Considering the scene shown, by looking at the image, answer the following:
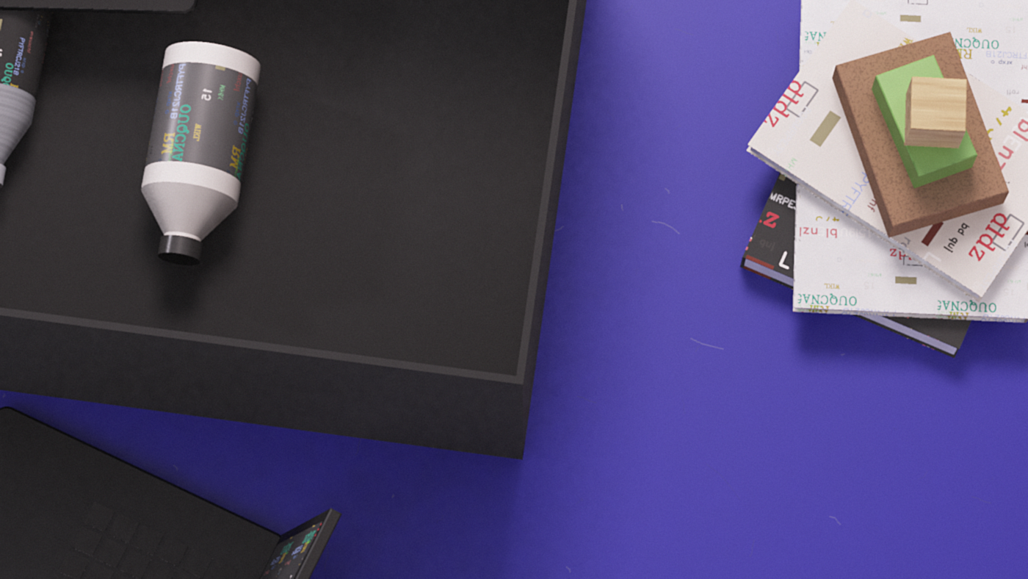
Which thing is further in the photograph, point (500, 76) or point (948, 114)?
point (500, 76)

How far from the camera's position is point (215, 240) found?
2267 millimetres

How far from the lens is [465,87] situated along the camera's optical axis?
2.298m

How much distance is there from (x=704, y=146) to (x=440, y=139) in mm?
190

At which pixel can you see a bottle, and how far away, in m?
(198,143), 2.215 m

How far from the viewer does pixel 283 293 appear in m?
2.257

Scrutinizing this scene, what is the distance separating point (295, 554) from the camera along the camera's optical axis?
80.97 inches

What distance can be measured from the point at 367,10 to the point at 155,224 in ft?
0.725

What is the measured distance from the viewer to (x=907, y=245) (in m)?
2.214

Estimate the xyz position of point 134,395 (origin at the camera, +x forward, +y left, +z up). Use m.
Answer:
(2.200, 0.263, -0.073)

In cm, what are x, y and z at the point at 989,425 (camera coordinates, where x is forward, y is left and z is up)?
(223.3, -33.4, -9.6)

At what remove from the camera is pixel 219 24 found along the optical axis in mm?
2311

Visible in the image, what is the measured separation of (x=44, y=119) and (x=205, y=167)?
152 mm

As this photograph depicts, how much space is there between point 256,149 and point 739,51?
35.7 cm

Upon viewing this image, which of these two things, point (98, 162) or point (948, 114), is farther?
point (98, 162)

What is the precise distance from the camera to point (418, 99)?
2.296 m

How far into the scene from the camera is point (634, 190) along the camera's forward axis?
2280 mm
